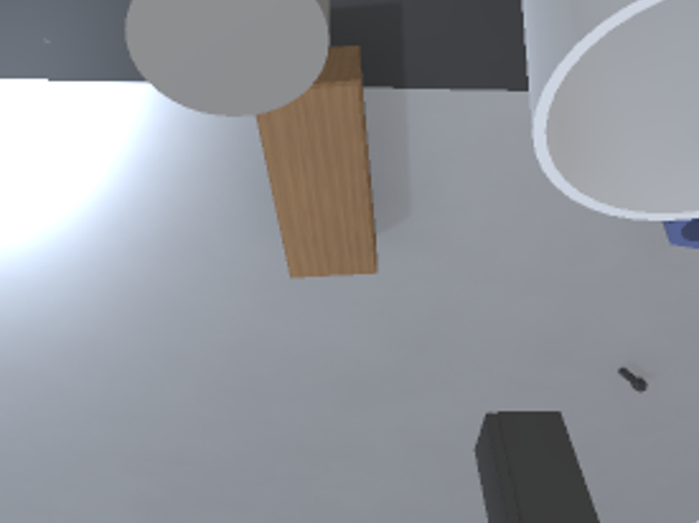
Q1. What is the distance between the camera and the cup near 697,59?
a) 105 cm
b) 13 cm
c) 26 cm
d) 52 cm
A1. c)

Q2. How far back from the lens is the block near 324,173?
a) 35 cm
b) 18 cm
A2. a)

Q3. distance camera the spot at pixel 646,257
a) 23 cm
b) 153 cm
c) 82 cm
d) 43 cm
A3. d)

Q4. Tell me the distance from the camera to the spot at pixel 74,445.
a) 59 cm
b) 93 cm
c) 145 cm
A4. a)

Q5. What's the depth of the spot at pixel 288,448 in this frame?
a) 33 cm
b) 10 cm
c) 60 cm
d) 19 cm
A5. c)

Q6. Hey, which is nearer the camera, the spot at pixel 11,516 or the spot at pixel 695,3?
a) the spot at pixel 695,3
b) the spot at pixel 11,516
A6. a)

